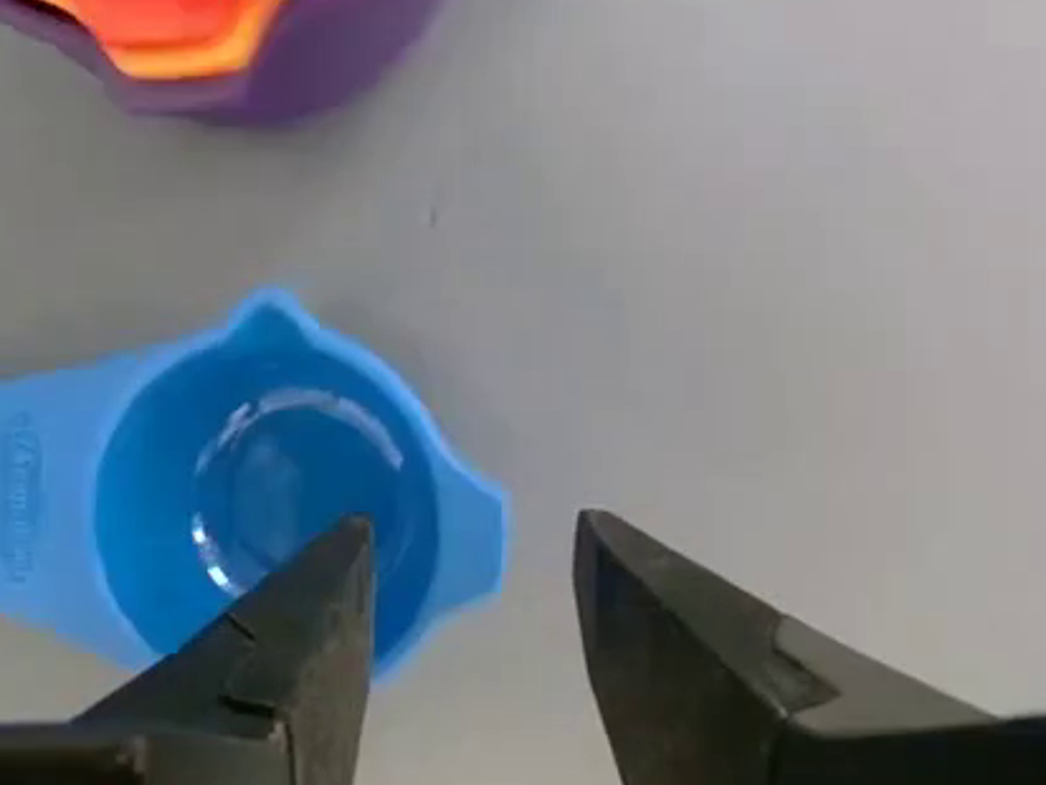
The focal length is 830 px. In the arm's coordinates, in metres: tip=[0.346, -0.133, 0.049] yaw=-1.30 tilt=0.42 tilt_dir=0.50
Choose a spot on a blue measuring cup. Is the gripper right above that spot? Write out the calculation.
Blue measuring cup: at (257, 512)
Going straight down, the gripper lands at: (500, 556)
Gap right in the picture ≈ -0.040 m
Gap up in the picture ≈ 0.006 m
Picture right, in the arm's axes = (cos(yaw), sin(yaw)) = (cos(-1.30), sin(-1.30)) = (0.267, -0.964)
Picture up, in the arm's axes = (-sin(yaw), cos(yaw)) = (0.964, 0.267)
Move = gap right * picture right + gap up * picture up = -0.040 * (0.267, -0.964) + 0.006 * (0.964, 0.267) = (-0.005, 0.040) m
Target = tip + move = (0.346, -0.133) + (-0.005, 0.040) = (0.341, -0.093) m
Distance to move = sqrt((-0.005)^2 + 0.040^2) = 0.040 m
Lined up (within 0.02 m)? 0.040 >= 0.02, so no
